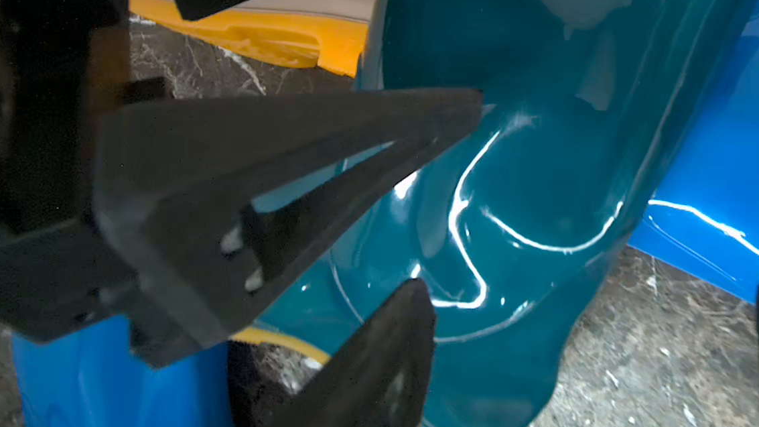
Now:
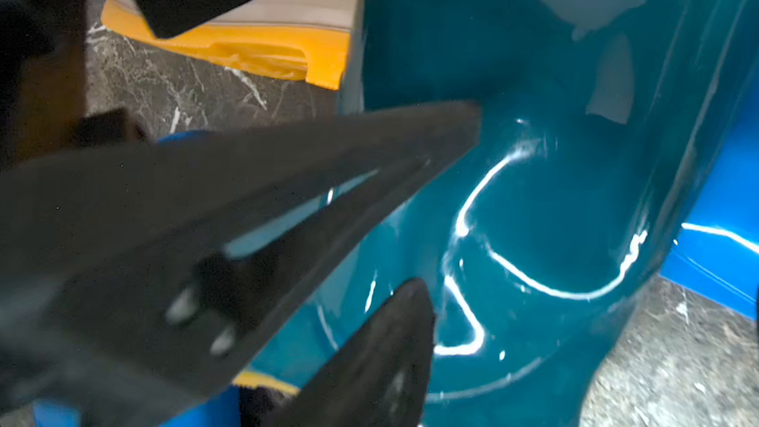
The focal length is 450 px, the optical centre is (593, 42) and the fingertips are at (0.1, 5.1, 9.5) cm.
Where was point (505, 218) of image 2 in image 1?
[502, 185]
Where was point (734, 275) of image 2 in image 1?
[697, 243]
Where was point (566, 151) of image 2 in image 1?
[557, 127]
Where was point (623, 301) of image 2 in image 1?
[602, 255]
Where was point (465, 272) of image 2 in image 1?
[468, 232]
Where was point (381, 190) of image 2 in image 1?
[394, 161]
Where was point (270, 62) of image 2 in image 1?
[280, 48]
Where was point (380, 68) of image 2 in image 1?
[397, 53]
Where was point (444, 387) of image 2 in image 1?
[448, 334]
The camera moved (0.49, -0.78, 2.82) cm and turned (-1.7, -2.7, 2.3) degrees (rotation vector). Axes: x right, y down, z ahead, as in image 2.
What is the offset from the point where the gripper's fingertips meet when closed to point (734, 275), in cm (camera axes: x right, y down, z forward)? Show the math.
Same point in image 1: (697, 243)
Lens distortion: small
Without the rotation = (697, 243) rotated by (1.7, 2.7, -2.3) degrees = (726, 225)
Disparity in y = 225 − 275 = -50 px
Pixels from centre = 225 − 42 = 183 px
Depth = (focal length × move down − pixels from centre × move ahead) ÷ disparity = (450 × (-0.78) − 183 × 2.82) ÷ (-50) = (-351 − 516.06) ÷ (-50) = -867.06 ÷ (-50) = 17.3 cm
Right of the camera ≈ 5.4 cm
Down from the camera ≈ 8.3 cm
From the fingertips = (right, down, depth) − fingertips = (5.4, 8.3, 17.3) − (0.1, 5.1, 9.5) = (5.3, 3.2, 7.8) cm
Between the fingers? no
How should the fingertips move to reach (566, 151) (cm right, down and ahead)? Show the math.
Same point in image 1: (557, 127)
Lens distortion: small
Without the rotation = (557, 127) rotated by (1.7, 2.7, -2.3) degrees = (582, 114)
Disparity in y = 114 − 151 = -37 px
Pixels from centre = 114 − 42 = 72 px
Depth = (focal length × move down − pixels from centre × move ahead) ÷ disparity = (450 × (-0.78) − 72 × 2.82) ÷ (-37) = (-351 − 203.04) ÷ (-37) = -554.04 ÷ (-37) = 15.0 cm
Right of the camera ≈ -0.9 cm
Down from the camera ≈ 3.4 cm
From the fingertips = (right, down, depth) − fingertips = (-0.9, 3.4, 15.0) − (0.1, 5.1, 9.5) = (-1.0, -1.7, 5.5) cm
Between the fingers? no
